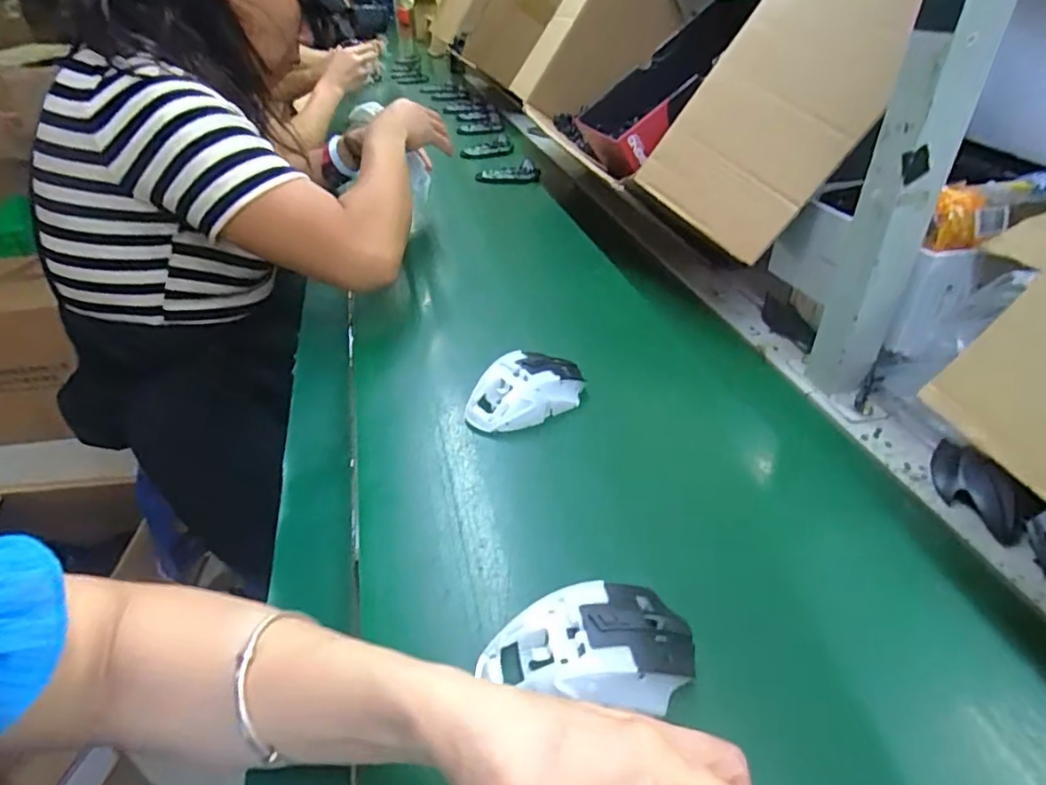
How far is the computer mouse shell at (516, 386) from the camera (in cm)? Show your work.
Opposite edges: (463, 414), (582, 374)
True span ≈ 11.1 cm
Span in the image = √((582 - 463)² + (414 - 374)²) = 126 px
Focal length ≈ 590 px
Distance from the camera = focal length · true span / span in the image = 590 · 11.1 / 126 = 52.0 cm
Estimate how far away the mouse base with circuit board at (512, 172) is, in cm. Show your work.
Opposite edges: (476, 181), (539, 169)
True span ≈ 11.9 cm
Span in the image = √((539 - 476)² + (181 - 169)²) = 64 px
Distance from the camera = focal length · true span / span in the image = 590 · 11.9 / 64 = 109.7 cm
